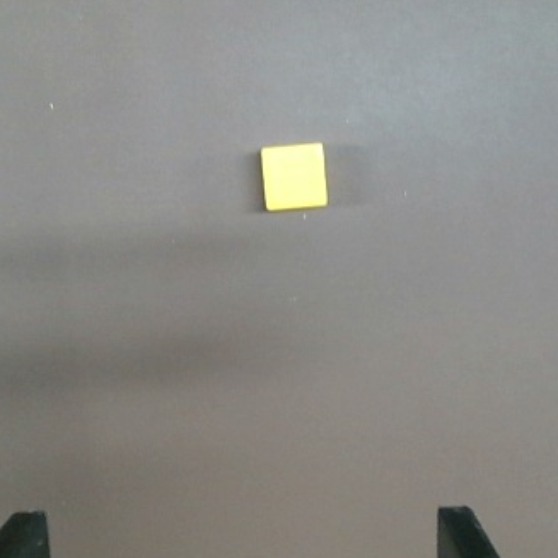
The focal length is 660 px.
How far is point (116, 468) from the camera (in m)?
0.629
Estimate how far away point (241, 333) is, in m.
0.605
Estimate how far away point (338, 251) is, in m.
0.590
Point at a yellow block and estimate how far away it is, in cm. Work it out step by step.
Location: (292, 169)
Opposite edges: (291, 145), (297, 209)
Apparent size = sqrt((297 - 291)^2 + (209 - 145)^2) = 64 px
Physical size ≈ 5.2 cm
Depth = focal length * physical size / apparent size = 660 * 5.2 / 64 = 53.6 cm
